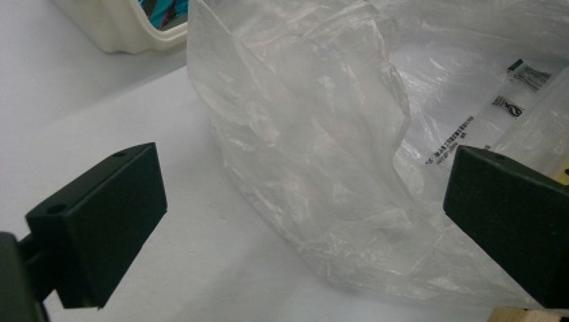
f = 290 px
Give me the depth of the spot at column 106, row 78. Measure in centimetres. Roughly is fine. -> 22 centimetres.
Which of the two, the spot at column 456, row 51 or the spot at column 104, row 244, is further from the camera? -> The spot at column 456, row 51.
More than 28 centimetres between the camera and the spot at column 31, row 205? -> No.
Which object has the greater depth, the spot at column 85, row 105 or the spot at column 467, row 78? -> The spot at column 467, row 78.
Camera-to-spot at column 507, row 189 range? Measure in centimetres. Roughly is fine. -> 7 centimetres.
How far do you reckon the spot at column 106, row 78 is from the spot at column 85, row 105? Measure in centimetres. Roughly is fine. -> 3 centimetres.
